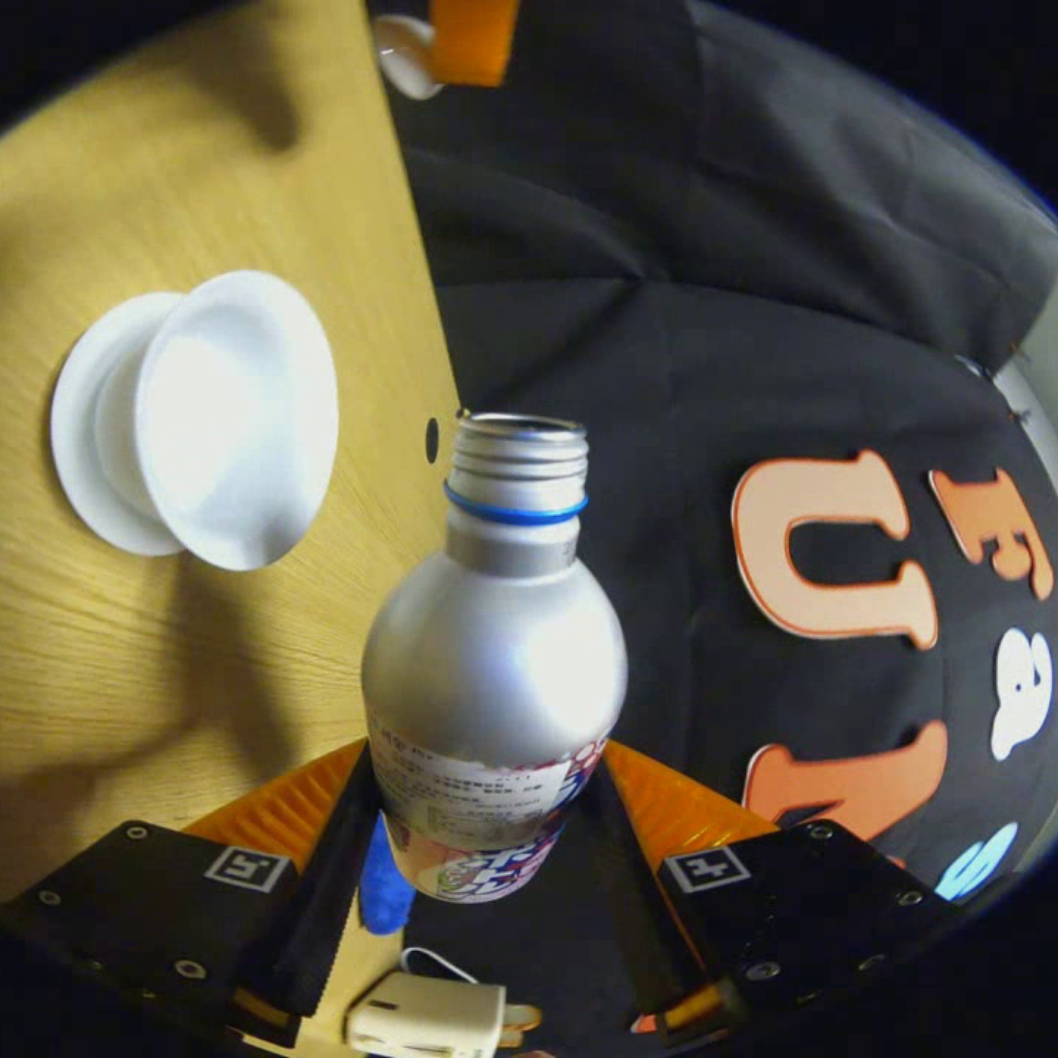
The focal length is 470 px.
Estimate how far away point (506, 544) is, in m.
0.082
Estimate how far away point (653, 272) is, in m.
0.607
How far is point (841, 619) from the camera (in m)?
0.407
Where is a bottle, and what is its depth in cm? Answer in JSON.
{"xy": [494, 663], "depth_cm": 8.0}
